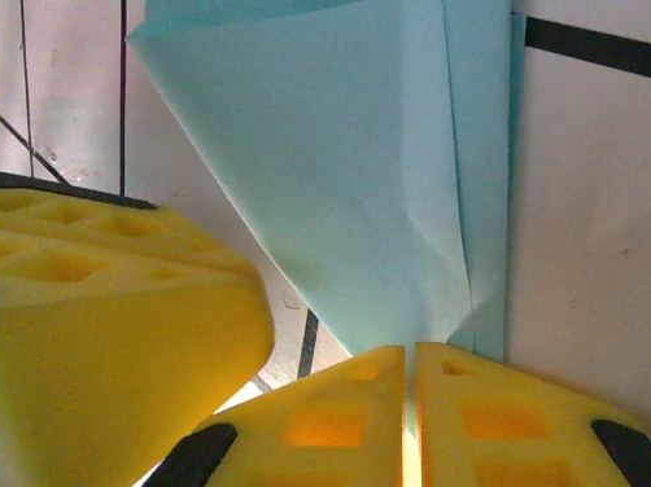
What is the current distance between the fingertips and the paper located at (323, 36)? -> About 6 cm
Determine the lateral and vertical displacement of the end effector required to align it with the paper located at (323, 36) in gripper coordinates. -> Left by 2 cm, then up by 5 cm
